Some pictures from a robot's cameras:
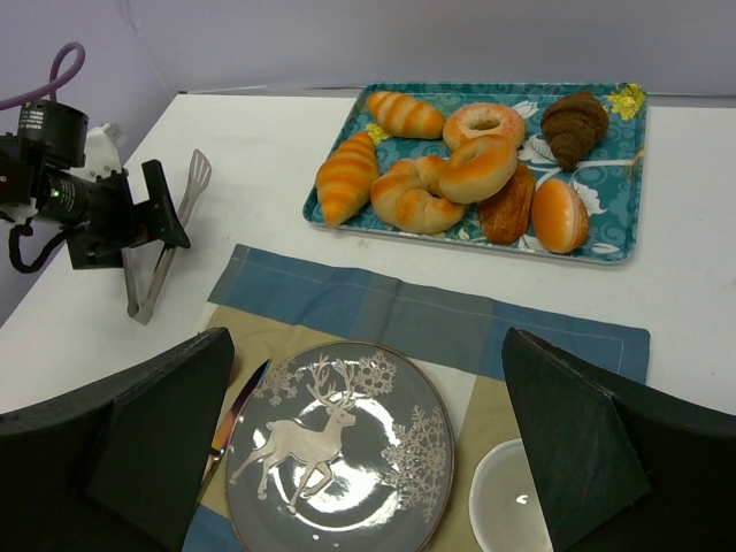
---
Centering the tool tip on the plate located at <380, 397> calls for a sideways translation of 0.6 inches to the right.
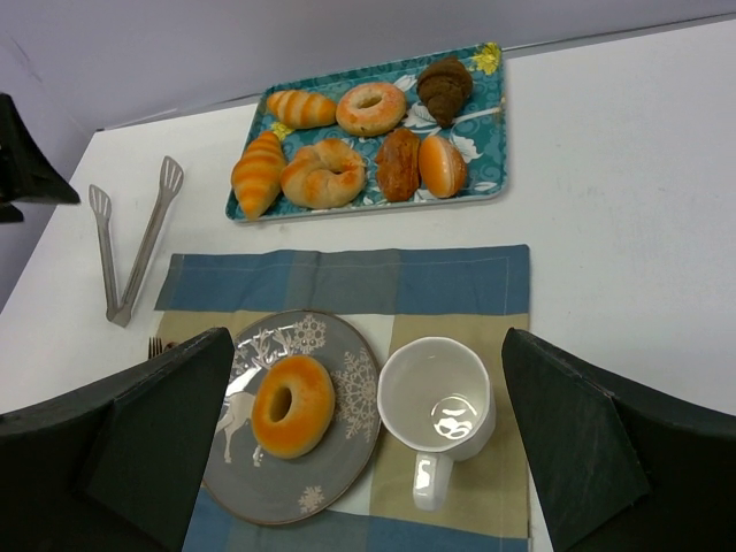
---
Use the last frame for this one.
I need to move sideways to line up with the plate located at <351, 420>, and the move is 0.5 inches to the left.
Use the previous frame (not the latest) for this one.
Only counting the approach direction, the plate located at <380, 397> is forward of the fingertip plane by 4.3 inches.
